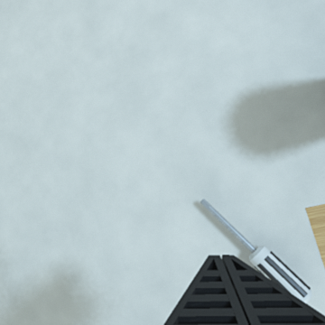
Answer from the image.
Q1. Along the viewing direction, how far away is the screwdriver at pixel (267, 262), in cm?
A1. 31.3 centimetres

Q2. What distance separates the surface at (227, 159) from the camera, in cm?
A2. 35.5 centimetres

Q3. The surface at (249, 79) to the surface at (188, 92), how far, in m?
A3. 0.066 metres

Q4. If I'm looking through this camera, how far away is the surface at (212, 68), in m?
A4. 0.373 metres

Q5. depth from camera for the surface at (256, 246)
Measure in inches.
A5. 13.3 inches

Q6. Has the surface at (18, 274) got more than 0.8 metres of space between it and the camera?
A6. Nope

